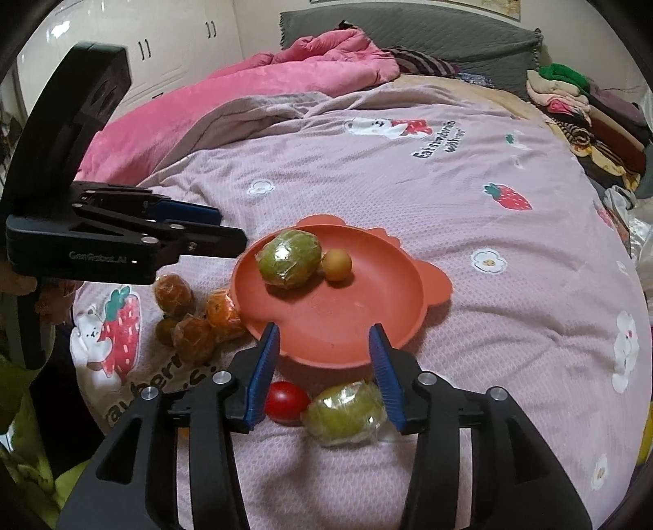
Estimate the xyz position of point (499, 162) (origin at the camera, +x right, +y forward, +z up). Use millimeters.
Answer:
(294, 316, 179)

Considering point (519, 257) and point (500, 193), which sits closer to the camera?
point (519, 257)

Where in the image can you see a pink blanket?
[260, 81]

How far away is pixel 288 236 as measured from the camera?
0.660 feet

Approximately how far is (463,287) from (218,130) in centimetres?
46.5

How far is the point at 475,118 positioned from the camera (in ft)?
1.553

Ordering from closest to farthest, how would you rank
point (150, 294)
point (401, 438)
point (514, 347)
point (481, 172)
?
point (401, 438) → point (514, 347) → point (150, 294) → point (481, 172)

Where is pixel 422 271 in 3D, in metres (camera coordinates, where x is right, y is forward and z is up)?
(0.075, 0.181, -0.002)

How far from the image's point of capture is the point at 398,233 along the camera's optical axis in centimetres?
23.3

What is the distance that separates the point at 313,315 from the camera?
191 mm

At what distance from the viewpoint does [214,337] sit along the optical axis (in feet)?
0.585

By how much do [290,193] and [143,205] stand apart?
0.587ft

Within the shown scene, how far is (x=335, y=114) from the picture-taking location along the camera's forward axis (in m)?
0.457

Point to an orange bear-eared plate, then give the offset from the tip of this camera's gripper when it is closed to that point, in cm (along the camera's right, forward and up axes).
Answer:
(368, 317), offset (3.2, 5.2, 0.1)

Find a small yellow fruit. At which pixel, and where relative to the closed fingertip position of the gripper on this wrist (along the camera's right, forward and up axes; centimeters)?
(337, 264), offset (1.0, 7.1, 4.0)

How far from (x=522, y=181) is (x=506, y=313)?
0.869ft

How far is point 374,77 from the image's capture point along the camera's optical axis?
716 mm

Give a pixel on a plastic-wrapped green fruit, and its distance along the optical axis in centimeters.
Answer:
(289, 258), 19.1 centimeters

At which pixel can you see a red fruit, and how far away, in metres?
(286,402), 0.143 metres

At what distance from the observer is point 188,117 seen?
1.257 feet

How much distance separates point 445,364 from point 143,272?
18.3 centimetres
